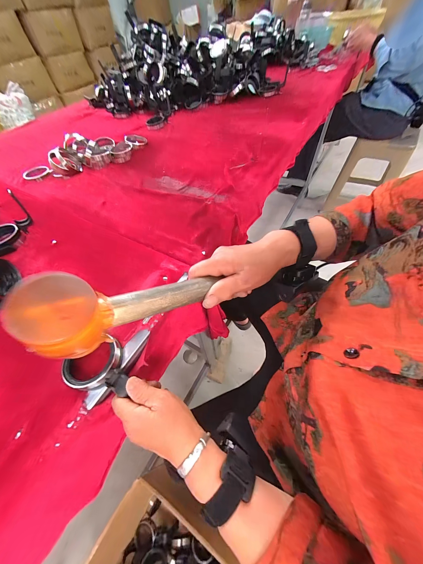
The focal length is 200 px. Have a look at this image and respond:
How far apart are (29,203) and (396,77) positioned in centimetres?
152.8

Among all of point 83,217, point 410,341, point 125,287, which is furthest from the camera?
point 83,217

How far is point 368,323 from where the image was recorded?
0.646 ft

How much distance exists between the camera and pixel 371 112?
106.4cm

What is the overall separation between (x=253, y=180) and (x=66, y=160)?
562 millimetres

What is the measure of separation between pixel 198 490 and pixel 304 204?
1.806 metres

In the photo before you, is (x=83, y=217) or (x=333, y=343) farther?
(x=83, y=217)

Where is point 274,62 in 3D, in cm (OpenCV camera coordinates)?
(37.6, -131.8, 118.7)

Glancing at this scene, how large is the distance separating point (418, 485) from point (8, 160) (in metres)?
1.230

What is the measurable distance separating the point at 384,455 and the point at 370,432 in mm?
13

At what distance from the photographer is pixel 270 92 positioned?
2.777ft

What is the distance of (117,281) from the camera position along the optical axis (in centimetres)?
36.2

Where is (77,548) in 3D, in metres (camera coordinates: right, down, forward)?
(-0.417, 0.831, 0.616)

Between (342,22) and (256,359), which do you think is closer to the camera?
(256,359)

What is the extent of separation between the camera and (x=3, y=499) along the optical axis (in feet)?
0.668

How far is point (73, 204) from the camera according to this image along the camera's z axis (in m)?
0.499

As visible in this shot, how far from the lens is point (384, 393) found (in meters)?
0.158

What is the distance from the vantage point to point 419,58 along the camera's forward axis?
0.815m

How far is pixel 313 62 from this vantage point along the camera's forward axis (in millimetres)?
1145

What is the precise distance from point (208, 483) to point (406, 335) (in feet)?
0.769

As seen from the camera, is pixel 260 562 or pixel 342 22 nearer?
pixel 260 562

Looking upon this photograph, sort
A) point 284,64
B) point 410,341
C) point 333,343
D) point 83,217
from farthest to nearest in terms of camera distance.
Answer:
point 284,64, point 83,217, point 333,343, point 410,341

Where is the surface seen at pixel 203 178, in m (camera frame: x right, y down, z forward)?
(-0.020, -0.273, 0.519)
